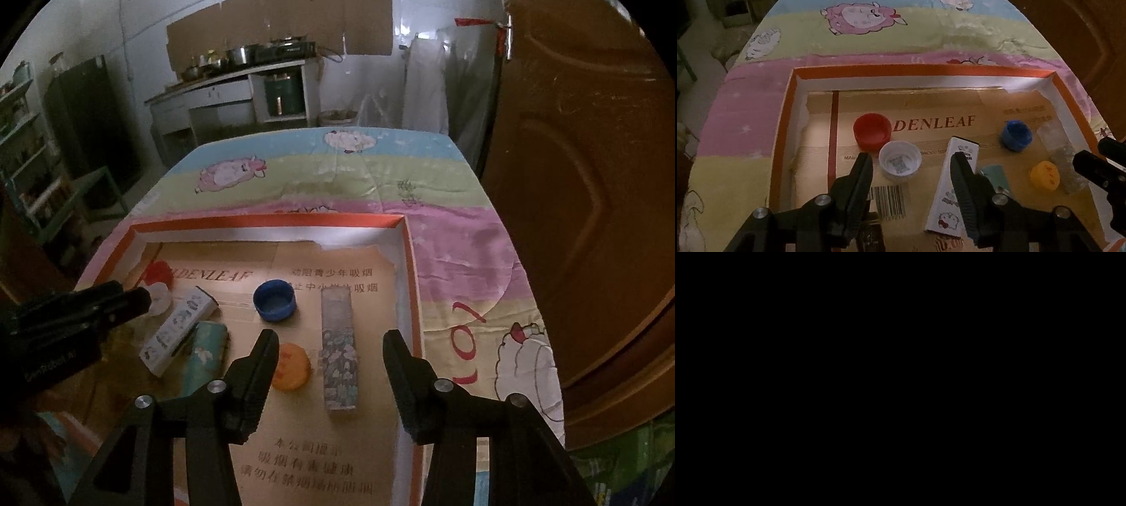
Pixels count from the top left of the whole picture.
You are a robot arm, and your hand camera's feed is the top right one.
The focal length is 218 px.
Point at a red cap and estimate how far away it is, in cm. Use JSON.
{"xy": [872, 130], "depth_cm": 16.9}
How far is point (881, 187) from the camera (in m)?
0.148
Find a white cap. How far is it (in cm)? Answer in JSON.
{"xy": [900, 164], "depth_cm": 15.3}
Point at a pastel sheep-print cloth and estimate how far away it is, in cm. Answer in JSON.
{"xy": [880, 21], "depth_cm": 30.4}
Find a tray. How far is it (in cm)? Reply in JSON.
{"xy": [784, 123], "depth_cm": 14.5}
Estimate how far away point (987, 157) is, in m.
0.177
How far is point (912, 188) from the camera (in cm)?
15.2
